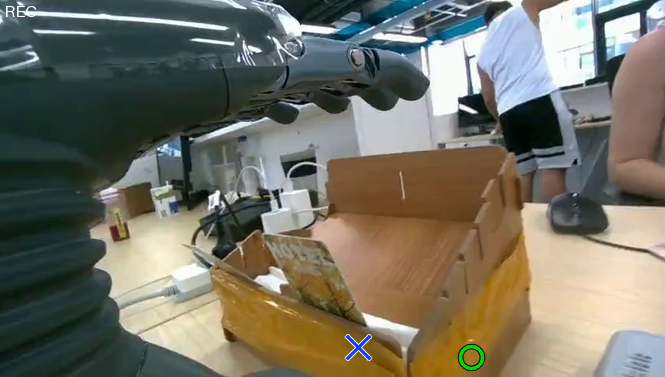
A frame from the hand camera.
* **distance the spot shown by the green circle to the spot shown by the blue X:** 6.8 cm
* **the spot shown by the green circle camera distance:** 18.9 cm
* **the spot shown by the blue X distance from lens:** 17.3 cm
